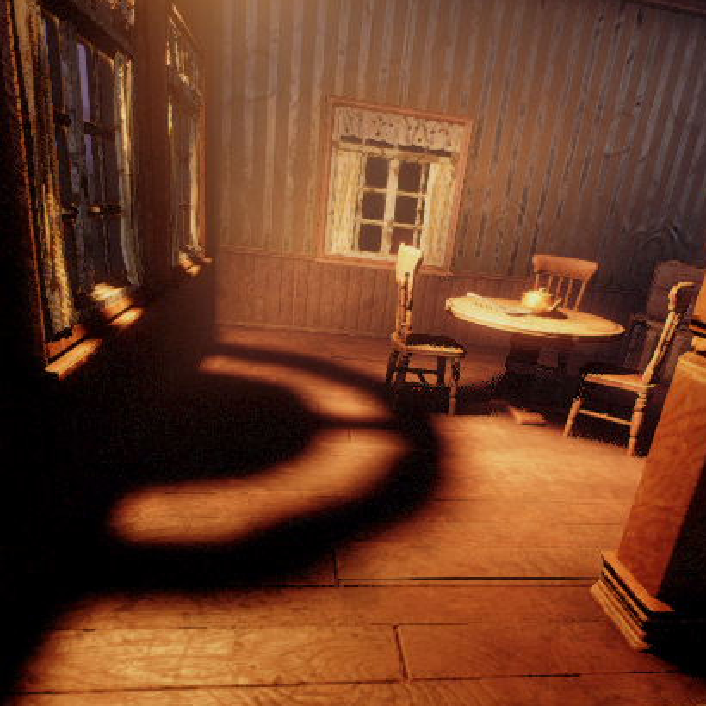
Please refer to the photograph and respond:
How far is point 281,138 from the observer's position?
20.2ft

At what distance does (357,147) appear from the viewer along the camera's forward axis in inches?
244

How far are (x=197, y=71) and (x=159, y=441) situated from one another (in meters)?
2.95

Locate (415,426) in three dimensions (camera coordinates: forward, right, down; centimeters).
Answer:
(399, 47, 55)

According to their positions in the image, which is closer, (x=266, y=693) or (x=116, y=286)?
(x=266, y=693)

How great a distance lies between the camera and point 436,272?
652cm

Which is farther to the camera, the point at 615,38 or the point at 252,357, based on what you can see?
the point at 615,38

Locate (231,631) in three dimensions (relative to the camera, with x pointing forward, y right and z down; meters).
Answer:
(1.88, -0.43, 0.99)

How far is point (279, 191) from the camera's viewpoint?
6.28 m

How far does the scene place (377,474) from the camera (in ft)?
10.4

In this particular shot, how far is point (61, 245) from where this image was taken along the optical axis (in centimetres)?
208

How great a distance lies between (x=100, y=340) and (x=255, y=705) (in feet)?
4.80

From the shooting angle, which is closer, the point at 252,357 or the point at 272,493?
the point at 272,493

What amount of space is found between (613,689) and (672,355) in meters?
4.89

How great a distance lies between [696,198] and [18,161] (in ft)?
23.9

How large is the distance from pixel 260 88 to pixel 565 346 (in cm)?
399

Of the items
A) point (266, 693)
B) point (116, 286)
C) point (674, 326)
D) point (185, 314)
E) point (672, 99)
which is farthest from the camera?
point (672, 99)

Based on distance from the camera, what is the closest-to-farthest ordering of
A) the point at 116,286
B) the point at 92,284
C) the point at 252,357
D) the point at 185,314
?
the point at 92,284 < the point at 116,286 < the point at 185,314 < the point at 252,357

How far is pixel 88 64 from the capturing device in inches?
104

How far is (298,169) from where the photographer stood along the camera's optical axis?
6.24 meters

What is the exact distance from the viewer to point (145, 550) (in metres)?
2.30

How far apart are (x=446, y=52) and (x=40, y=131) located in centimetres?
519

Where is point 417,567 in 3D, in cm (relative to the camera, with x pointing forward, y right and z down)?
(230, 28, 95)
